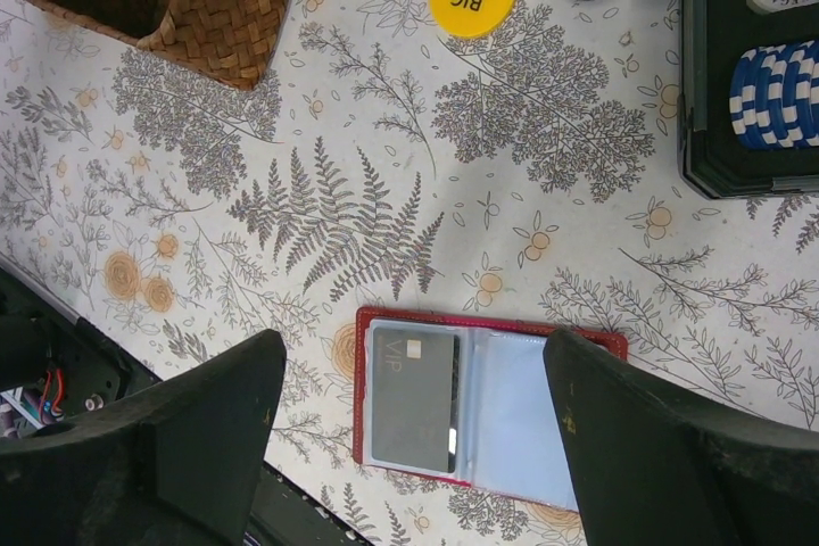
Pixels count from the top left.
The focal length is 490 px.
What's the actual width across the grey card (cm)? Reply in plain English. Answer: Side to side, the width of the grey card is about 5.1 cm.
Length of the grey card (cm)? Reply in plain English. Answer: From one end to the other, the grey card is roughly 8.4 cm.
How far do you reckon the red cover at pixel (497, 324) is from the wicker basket at pixel (212, 34) (cm)? Reply in plain English. Answer: The wicker basket at pixel (212, 34) lies at a distance from the red cover at pixel (497, 324) of about 23.0 cm.
How far does the camera sit from the red cover (cm)? Reply in plain English. Answer: The range from the camera to the red cover is 28.3 cm.
